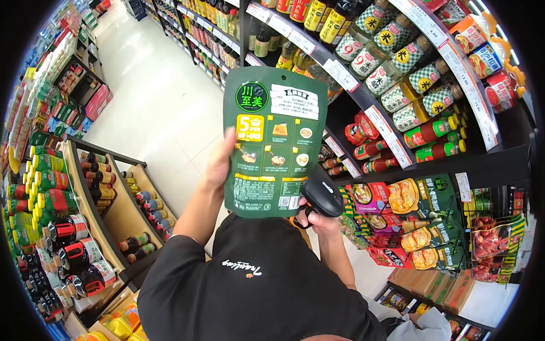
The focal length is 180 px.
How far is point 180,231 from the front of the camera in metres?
0.338

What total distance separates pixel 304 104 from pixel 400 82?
0.285m

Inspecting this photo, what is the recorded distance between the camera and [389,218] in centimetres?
61.3

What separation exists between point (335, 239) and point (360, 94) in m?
0.386

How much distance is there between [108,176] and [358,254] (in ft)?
7.535

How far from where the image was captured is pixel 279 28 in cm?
42.5

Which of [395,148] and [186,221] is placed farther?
[395,148]

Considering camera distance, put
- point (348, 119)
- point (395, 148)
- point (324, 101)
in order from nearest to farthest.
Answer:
point (324, 101) < point (395, 148) < point (348, 119)

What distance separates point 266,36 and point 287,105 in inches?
20.97

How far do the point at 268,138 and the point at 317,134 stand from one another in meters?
0.095

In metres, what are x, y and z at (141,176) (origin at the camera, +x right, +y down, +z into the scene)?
(-1.003, 0.041, 1.093)

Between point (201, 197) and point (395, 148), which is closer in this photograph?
point (201, 197)

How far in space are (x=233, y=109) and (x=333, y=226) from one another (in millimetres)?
274

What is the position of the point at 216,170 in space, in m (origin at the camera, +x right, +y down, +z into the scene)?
(-0.091, 0.000, 0.279)

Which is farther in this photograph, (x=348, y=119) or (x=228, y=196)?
(x=348, y=119)

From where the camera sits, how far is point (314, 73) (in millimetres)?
521

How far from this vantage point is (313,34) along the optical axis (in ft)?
1.256

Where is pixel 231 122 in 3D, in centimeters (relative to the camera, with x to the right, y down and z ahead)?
(-6.2, -7.3, 25.9)

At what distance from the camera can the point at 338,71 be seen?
0.413 meters

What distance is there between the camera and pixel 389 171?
53.5 centimetres

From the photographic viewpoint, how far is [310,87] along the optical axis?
0.915ft

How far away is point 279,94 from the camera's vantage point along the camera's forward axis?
261 millimetres

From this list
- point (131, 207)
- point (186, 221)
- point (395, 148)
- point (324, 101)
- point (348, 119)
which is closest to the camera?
point (324, 101)
